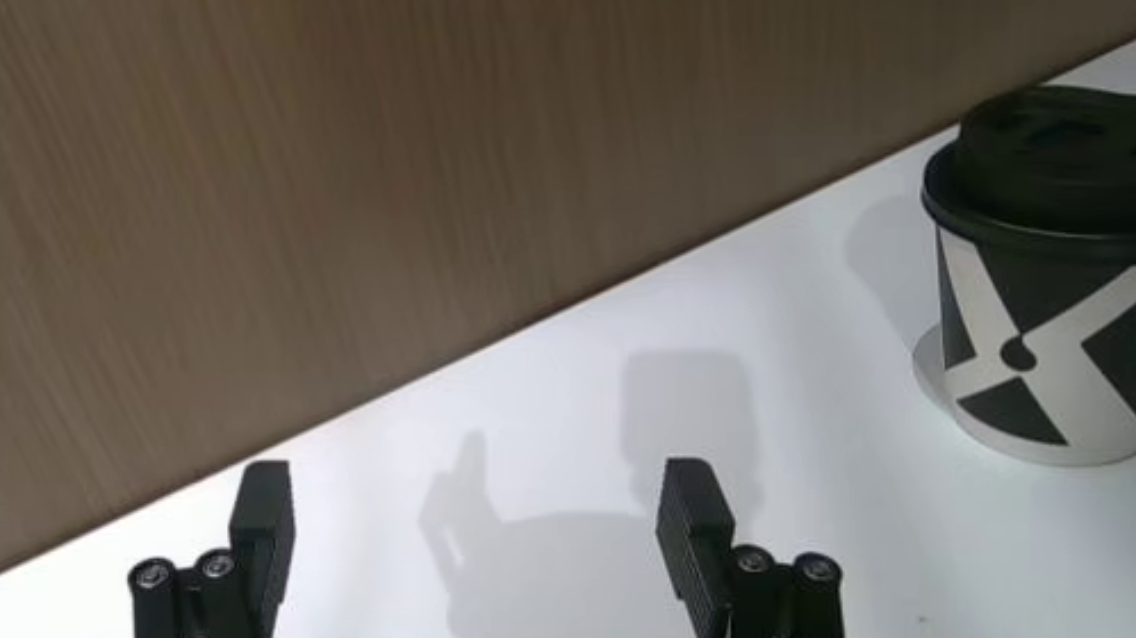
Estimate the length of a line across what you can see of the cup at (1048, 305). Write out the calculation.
Real span ≈ 12.3 cm
Endpoints: (1048, 87), (1048, 463)
Span in pixels = 463 - 87 = 376 px
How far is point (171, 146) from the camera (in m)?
0.333
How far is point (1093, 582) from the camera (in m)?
0.252
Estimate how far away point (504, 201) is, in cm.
41.1
